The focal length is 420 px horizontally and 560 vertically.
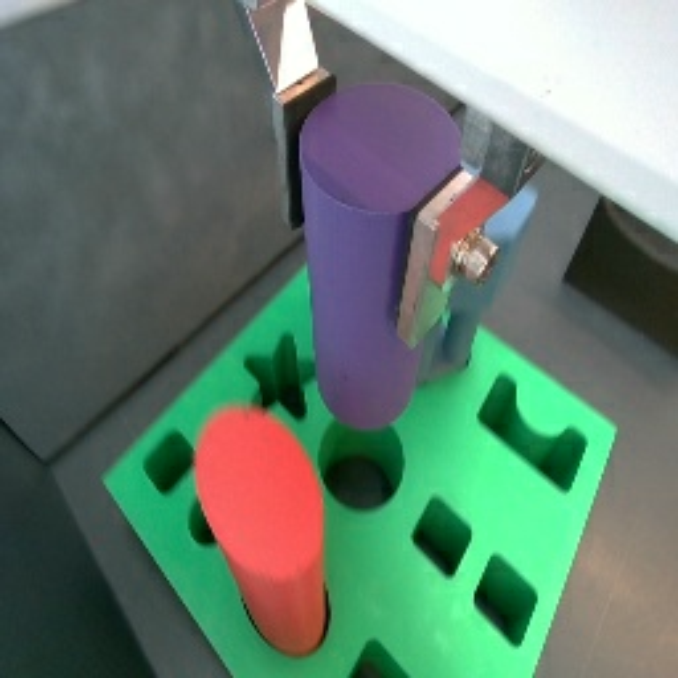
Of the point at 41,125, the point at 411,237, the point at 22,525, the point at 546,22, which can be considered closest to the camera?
the point at 546,22

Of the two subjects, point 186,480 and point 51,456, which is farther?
point 51,456

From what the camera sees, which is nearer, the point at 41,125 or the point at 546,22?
the point at 546,22

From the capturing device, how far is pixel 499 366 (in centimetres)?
28.9

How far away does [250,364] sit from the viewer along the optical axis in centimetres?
29.7

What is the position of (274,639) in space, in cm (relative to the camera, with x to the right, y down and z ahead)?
(-2.6, 10.1, 18.7)

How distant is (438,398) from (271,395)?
0.12m

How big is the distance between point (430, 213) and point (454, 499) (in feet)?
0.56

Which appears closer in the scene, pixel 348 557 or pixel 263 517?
pixel 263 517

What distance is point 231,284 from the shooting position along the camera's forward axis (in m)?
0.38

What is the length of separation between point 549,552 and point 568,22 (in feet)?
0.73

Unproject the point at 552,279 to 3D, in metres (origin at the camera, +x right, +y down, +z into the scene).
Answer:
(0.215, -0.046, 0.400)

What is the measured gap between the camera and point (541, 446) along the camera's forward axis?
271mm

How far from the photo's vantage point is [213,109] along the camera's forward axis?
367mm

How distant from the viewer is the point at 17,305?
291mm

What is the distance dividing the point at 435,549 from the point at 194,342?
23.1 cm

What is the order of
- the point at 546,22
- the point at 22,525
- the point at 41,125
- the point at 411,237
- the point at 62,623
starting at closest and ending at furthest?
the point at 546,22 → the point at 411,237 → the point at 62,623 → the point at 22,525 → the point at 41,125

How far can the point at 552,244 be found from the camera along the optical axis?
423 millimetres

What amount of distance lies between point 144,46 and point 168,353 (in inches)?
7.45

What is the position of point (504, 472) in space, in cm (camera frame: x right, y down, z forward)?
(10.5, 6.0, 25.1)

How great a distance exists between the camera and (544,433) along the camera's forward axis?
0.866 feet

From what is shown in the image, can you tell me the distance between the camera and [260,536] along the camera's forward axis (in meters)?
0.13

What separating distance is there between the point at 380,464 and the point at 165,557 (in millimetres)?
149
